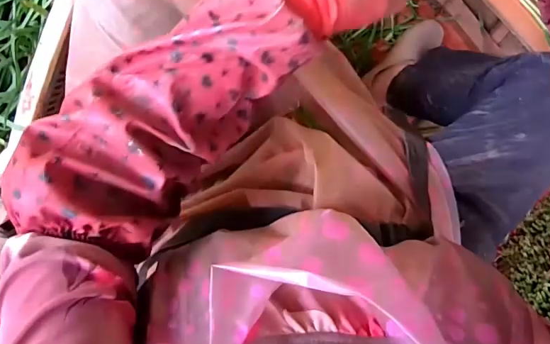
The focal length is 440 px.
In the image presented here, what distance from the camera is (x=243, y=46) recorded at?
10.40 inches

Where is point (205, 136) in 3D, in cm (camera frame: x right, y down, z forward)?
(-4.6, -2.3, 28.5)

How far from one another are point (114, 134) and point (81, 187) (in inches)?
1.46

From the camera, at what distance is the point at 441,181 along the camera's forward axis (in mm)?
453

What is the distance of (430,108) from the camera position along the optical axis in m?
0.646

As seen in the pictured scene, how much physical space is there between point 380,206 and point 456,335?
0.560 feet

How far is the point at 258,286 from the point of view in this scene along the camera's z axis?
0.221 meters

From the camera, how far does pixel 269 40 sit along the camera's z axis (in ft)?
0.857

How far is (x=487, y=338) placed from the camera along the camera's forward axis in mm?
217

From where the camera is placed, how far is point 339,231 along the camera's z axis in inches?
9.02

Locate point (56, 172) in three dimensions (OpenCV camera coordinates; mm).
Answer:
(-124, 5, 224)

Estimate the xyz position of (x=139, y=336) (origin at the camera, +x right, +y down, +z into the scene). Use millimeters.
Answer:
(-80, 97, 234)

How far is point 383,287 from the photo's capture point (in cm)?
19.8

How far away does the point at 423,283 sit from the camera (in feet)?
0.826
